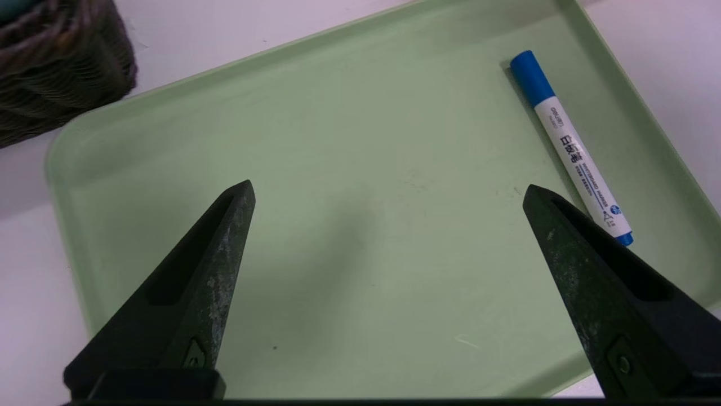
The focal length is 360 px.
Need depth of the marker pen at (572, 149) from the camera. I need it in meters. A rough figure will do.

0.24 m

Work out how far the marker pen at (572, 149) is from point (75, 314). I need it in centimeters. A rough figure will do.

33 cm

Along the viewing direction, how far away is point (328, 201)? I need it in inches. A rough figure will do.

9 in

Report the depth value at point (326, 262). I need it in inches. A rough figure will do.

9 in

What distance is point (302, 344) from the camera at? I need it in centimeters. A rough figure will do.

22 cm

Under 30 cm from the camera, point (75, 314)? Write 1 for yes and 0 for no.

1

